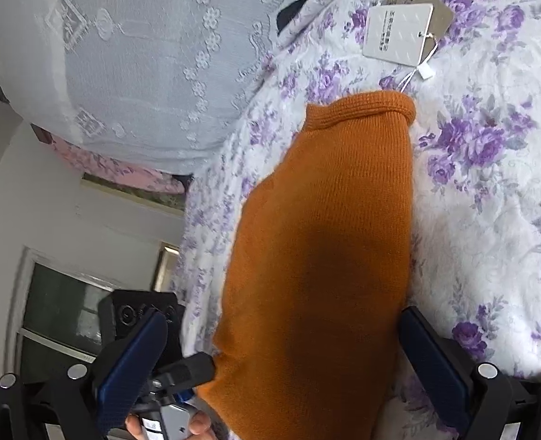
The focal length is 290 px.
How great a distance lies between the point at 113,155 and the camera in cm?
106.8

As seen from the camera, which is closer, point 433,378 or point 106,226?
point 433,378

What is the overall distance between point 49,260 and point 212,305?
1795 mm

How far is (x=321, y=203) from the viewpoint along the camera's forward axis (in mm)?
132

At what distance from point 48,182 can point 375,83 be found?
2.131m

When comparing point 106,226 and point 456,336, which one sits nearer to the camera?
point 456,336

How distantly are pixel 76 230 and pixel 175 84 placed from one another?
1449 mm

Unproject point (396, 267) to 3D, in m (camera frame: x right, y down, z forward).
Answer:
(0.052, 0.019, 0.109)

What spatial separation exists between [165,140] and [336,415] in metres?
0.983

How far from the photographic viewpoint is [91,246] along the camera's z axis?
162.7cm

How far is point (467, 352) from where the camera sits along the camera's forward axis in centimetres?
6.9

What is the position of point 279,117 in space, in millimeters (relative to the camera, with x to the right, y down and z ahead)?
(11, -136, 369)

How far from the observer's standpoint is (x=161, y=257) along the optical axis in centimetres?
174.7

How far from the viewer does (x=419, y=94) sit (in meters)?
0.140

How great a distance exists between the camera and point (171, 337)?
0.864ft

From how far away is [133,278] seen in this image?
5.592 feet

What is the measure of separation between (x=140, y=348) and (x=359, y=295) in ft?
0.281

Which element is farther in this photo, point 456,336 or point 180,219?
point 180,219

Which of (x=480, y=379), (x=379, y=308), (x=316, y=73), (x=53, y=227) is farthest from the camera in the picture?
(x=53, y=227)

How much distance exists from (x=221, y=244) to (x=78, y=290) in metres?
1.745

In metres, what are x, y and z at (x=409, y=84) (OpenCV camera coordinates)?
(0.085, -0.086, 0.151)

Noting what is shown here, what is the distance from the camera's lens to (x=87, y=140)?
3.194ft

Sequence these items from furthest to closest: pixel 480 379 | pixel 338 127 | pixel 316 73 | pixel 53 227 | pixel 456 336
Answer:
pixel 53 227, pixel 316 73, pixel 338 127, pixel 456 336, pixel 480 379
